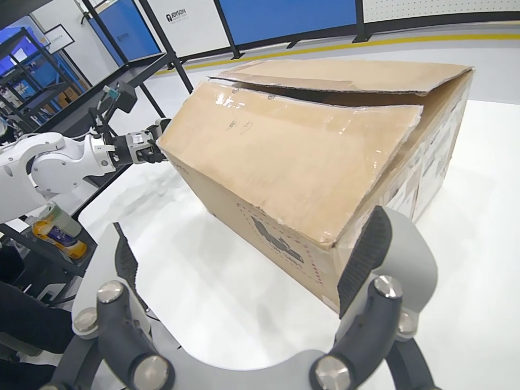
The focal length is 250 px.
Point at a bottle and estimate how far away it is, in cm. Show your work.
Location: (44, 230)
Edge pixels: (34, 223), (84, 254)
Span in pixels = √((84 - 34)² + (254 - 223)²) = 59 px
Physical span ≈ 18.2 cm
Distance from the camera = focal length · physical span / span in pixels = 250 · 18.2 / 59 = 77.1 cm
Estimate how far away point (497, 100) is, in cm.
115.7
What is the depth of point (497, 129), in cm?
33.7
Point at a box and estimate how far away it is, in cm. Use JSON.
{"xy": [291, 152], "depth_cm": 21.6}
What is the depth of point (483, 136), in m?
0.340
